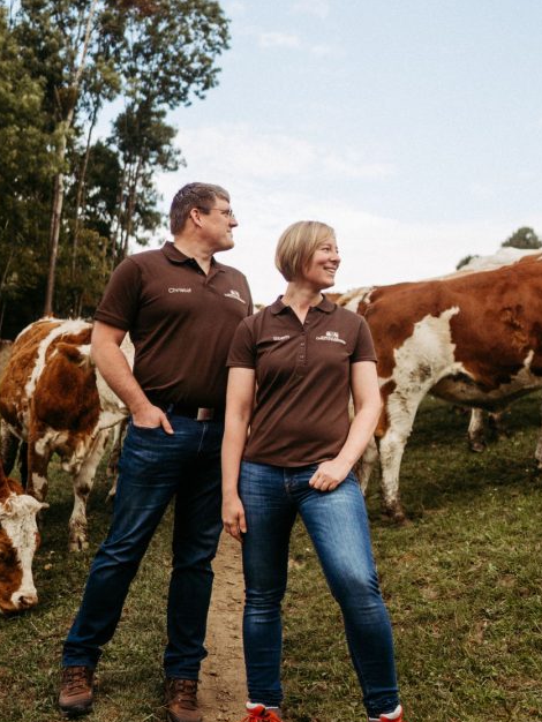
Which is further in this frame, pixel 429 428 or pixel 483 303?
pixel 429 428

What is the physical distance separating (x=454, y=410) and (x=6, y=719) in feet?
34.8

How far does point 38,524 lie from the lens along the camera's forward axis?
368 inches

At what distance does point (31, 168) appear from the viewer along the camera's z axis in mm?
30612

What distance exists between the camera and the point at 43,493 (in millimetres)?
8815

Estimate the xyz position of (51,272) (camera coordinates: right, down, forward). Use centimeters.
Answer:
(-892, -358, 3353)

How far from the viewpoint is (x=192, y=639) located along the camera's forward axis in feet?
15.7

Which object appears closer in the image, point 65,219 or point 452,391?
point 452,391

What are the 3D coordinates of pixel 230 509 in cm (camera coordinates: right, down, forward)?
(-20, 71, 403)

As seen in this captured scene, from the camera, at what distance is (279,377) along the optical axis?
4.04 metres

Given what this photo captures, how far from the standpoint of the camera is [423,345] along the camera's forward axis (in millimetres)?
8845

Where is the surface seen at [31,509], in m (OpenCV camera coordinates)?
(-1.83, 1.13, 6.38)

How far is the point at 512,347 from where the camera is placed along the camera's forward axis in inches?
346

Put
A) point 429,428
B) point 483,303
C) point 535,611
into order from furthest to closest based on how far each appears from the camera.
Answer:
point 429,428 → point 483,303 → point 535,611

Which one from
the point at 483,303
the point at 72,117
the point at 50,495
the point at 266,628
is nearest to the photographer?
the point at 266,628

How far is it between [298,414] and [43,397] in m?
5.23

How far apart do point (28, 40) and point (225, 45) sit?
1013 cm

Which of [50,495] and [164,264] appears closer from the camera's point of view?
[164,264]

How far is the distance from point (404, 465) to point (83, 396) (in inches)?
175

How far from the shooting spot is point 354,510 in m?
3.93

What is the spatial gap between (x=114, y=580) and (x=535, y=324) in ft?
19.2

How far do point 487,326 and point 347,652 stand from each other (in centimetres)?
432

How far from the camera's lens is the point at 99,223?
1718 inches
